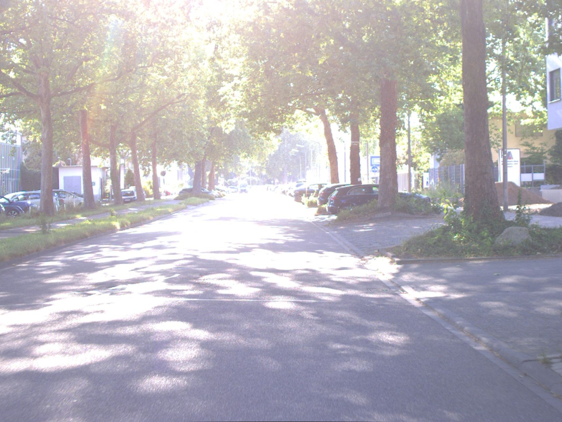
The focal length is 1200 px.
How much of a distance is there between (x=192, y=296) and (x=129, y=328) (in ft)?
11.8

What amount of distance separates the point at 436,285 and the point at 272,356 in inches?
335

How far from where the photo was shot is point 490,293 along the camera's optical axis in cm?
1702

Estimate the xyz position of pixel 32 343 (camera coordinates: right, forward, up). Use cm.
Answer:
(-245, 1183, -130)

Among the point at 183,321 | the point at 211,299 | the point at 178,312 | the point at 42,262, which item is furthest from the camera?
the point at 42,262

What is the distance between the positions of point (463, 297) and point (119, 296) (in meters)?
4.76

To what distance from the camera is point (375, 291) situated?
59.5ft

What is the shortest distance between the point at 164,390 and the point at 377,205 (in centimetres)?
3733

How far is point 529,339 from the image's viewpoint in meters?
11.8

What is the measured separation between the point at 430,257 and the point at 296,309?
9350 millimetres

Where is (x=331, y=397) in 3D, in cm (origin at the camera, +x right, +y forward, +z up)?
(36, 874, -135)

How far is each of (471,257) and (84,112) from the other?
1960 inches

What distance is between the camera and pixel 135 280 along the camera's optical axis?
64.6 feet

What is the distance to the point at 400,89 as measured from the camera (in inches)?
1791

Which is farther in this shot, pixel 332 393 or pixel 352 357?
pixel 352 357

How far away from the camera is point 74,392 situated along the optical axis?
8.86m

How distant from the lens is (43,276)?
71.0 ft

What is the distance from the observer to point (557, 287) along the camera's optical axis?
1745 centimetres

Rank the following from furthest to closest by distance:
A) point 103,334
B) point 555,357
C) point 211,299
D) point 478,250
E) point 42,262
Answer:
point 42,262 > point 478,250 > point 211,299 > point 103,334 > point 555,357

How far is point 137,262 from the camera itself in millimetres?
24396

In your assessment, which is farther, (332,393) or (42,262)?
(42,262)

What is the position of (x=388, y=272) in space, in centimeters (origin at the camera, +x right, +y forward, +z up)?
(198, 2216, -112)

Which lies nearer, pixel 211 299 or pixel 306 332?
pixel 306 332
